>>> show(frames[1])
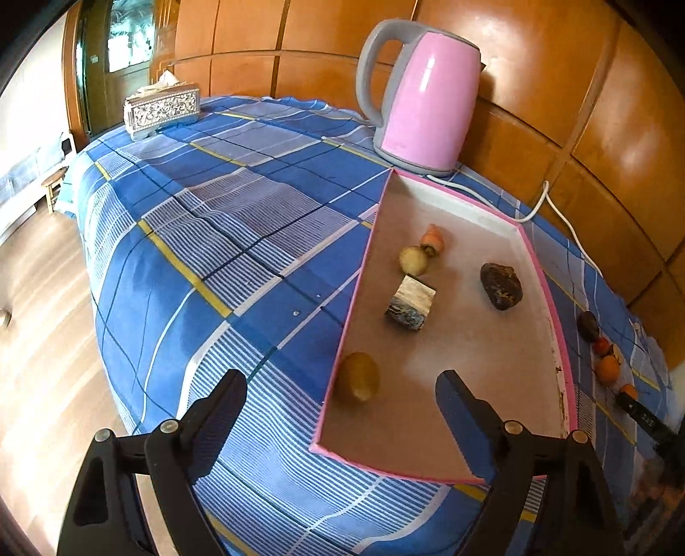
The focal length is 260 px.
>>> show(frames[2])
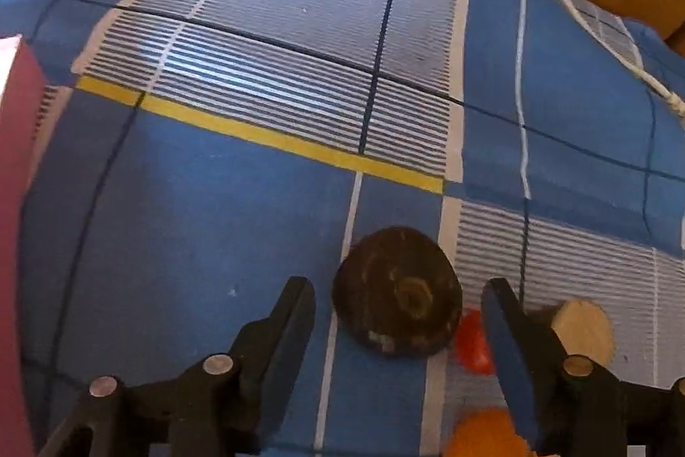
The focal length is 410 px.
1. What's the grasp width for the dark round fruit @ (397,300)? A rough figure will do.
4 cm
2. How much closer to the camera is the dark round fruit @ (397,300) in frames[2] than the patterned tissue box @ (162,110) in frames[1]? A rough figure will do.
21 cm
